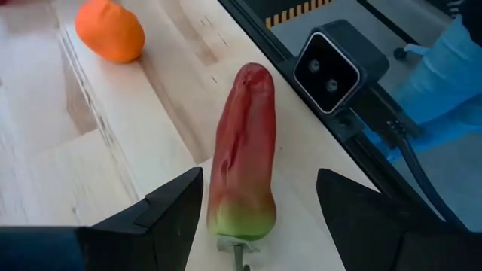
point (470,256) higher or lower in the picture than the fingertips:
lower
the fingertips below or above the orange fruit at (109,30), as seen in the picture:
below
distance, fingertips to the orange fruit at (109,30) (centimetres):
14.4
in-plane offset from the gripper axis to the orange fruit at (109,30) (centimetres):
left: 9.9; up: 6.8
